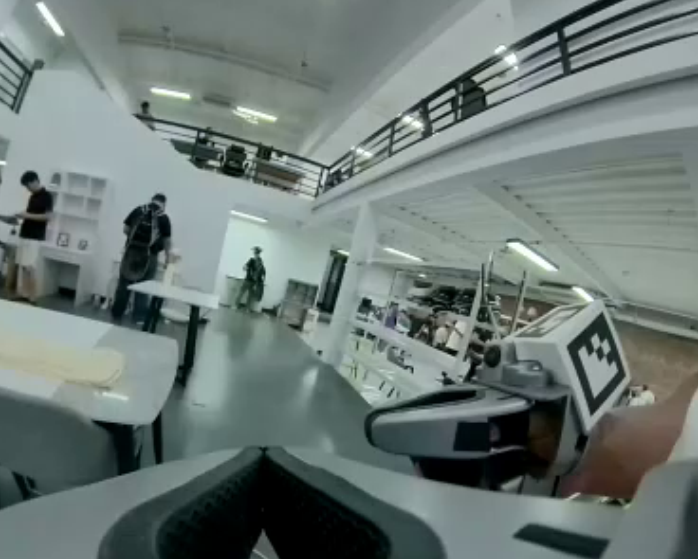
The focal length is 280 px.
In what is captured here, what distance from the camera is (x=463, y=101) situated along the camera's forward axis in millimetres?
3019

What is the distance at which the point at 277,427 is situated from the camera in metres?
2.086

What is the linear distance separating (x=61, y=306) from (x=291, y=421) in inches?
133.32

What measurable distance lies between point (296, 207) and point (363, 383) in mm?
3969

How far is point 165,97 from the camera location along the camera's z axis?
22.235 ft

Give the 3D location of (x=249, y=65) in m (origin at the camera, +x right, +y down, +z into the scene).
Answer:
(-2.099, -5.398, 6.023)

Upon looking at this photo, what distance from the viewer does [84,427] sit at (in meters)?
0.368

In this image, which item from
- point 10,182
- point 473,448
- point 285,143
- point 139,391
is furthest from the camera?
point 285,143

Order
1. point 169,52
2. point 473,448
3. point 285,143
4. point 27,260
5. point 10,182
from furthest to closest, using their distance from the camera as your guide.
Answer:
1. point 285,143
2. point 169,52
3. point 10,182
4. point 27,260
5. point 473,448

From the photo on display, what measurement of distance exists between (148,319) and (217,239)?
2.525 meters

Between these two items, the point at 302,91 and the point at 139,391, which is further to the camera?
the point at 302,91

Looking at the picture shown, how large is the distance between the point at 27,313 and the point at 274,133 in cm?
956.9

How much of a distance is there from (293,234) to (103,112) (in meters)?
4.652

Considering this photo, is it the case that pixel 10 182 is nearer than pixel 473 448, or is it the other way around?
pixel 473 448

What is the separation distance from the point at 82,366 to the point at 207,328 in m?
3.761

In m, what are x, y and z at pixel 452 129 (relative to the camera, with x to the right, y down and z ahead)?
(1.010, -1.382, 2.633)

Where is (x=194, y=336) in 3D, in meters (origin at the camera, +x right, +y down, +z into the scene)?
(-1.254, 0.467, 2.093)

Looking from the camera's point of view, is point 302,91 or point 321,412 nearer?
point 321,412

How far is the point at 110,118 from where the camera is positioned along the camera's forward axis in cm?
318.1

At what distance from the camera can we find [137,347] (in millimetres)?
807

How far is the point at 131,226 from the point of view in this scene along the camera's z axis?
9.432ft

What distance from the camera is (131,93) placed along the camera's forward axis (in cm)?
629.3

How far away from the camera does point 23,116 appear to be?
2.450m
